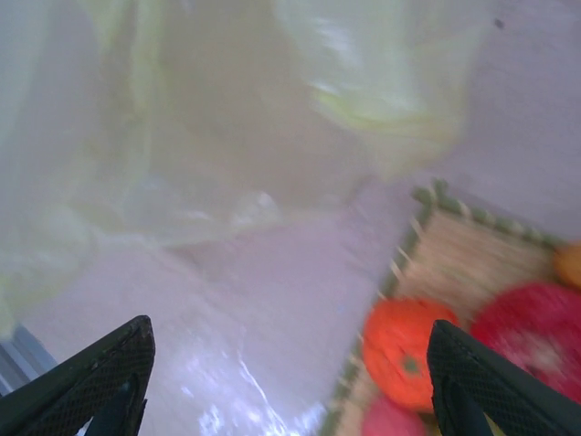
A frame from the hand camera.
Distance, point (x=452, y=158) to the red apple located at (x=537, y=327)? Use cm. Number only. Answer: 13.6
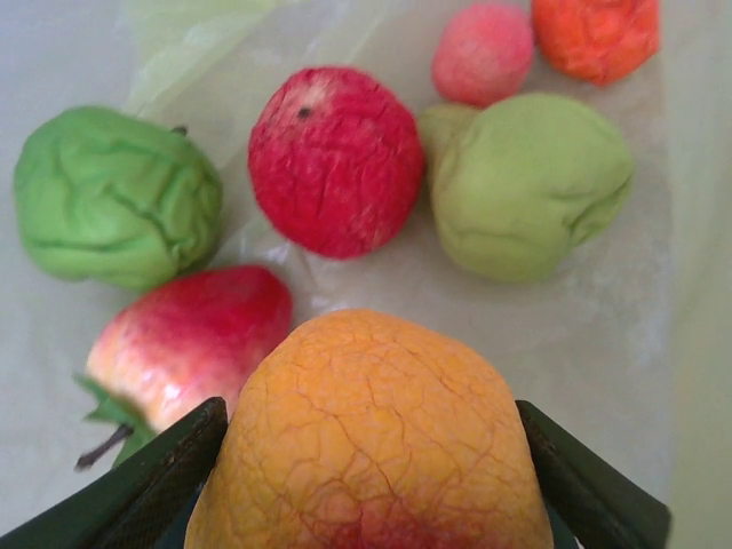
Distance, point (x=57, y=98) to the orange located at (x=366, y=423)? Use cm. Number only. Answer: 27.5
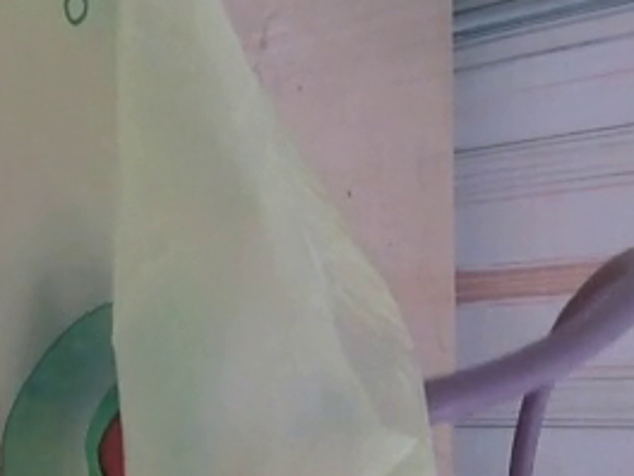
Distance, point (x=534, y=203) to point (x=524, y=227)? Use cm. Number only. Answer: 2.1
